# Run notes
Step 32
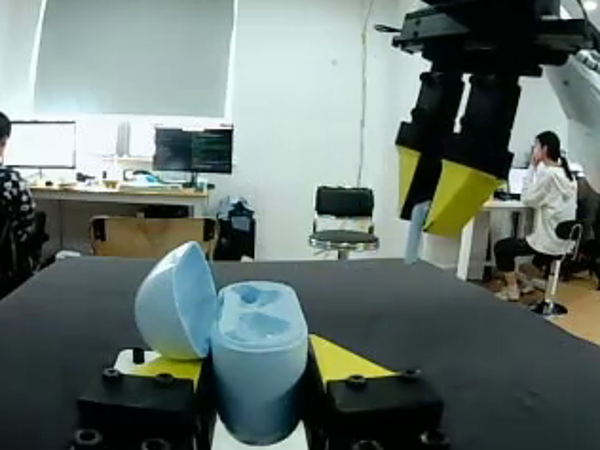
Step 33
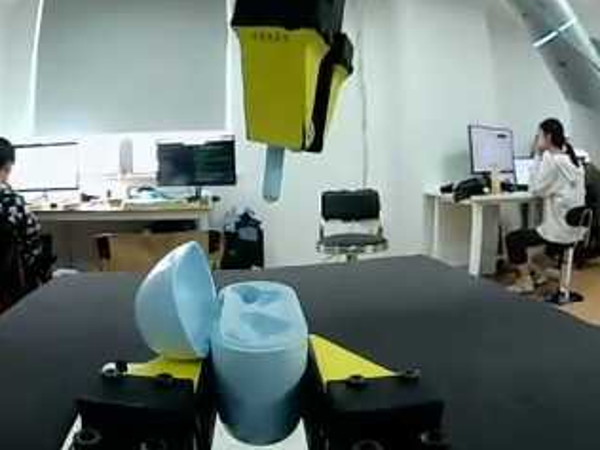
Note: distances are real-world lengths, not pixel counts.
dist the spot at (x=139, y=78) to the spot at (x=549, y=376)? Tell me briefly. 2.95 m
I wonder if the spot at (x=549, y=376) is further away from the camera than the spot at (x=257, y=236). Nope
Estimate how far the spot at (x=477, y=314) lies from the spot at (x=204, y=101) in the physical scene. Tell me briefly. They're about 2.64 m apart.
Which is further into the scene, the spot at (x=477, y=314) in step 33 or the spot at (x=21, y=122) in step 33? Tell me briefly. The spot at (x=21, y=122) in step 33 is further.
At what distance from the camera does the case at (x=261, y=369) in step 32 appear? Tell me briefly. 0.09 m or so.
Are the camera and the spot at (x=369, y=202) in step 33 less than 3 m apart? Yep
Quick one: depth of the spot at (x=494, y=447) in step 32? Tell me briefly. 0.22 m.
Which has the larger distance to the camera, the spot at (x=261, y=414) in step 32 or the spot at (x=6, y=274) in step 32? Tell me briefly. I'd go with the spot at (x=6, y=274) in step 32.
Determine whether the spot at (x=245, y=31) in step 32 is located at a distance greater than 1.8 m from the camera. Yep
